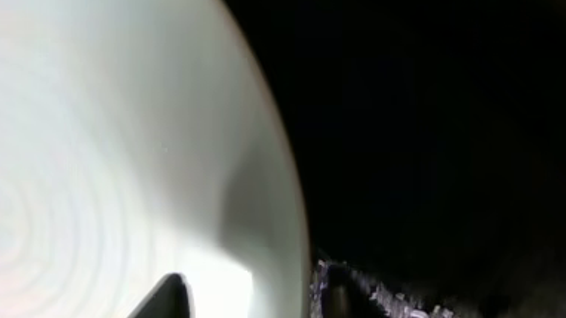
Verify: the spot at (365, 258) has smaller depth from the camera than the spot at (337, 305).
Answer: No
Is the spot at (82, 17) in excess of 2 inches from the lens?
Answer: Yes
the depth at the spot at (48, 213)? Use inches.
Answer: 4.4 inches
